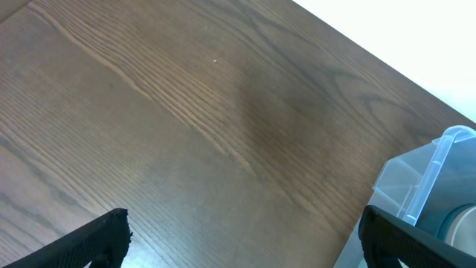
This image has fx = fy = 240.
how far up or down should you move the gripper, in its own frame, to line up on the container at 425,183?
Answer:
Down 11 cm
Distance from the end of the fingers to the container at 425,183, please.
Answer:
Approximately 30 cm
